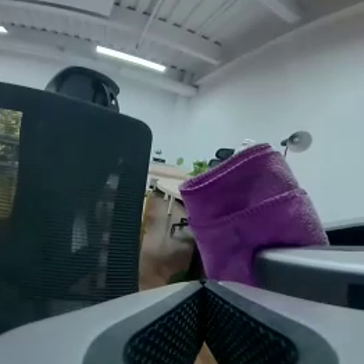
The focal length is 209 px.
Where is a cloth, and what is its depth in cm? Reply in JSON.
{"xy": [248, 216], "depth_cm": 12.7}
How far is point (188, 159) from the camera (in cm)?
411.5
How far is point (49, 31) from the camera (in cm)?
314.5
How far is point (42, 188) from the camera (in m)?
0.23
